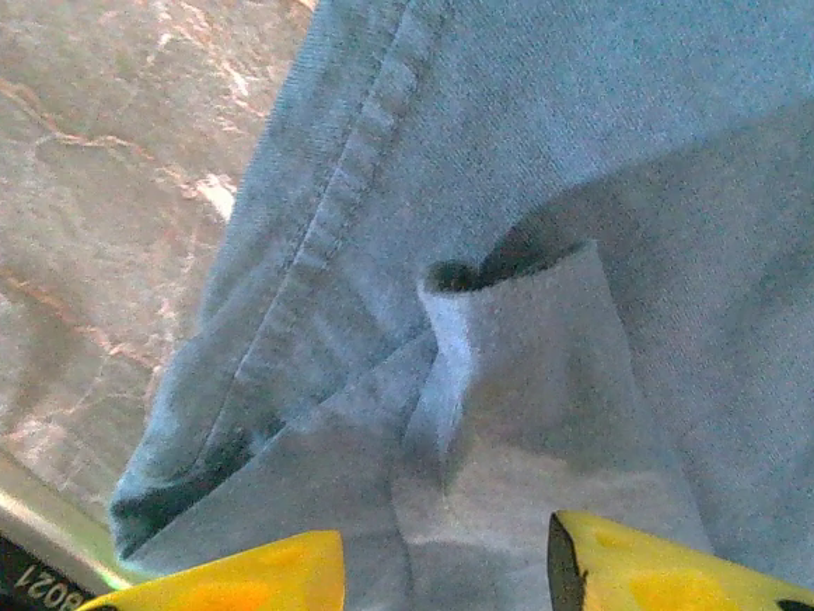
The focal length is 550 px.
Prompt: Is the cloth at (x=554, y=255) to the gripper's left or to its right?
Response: Right

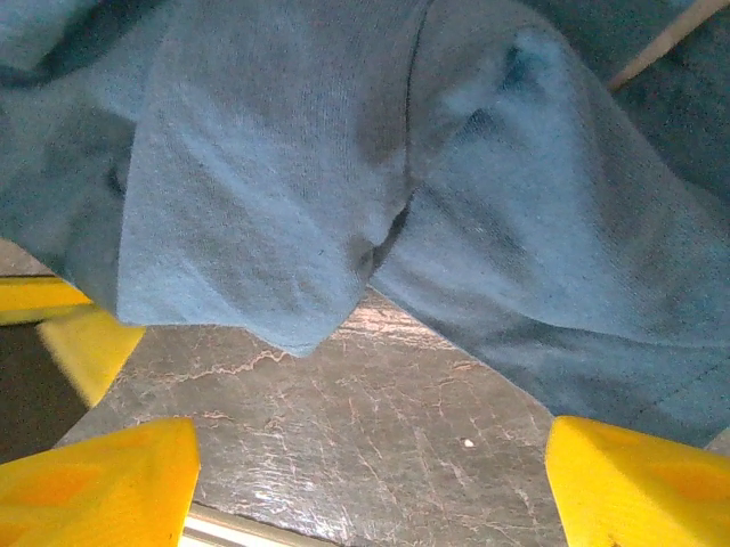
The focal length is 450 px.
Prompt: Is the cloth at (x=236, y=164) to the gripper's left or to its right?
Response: Left

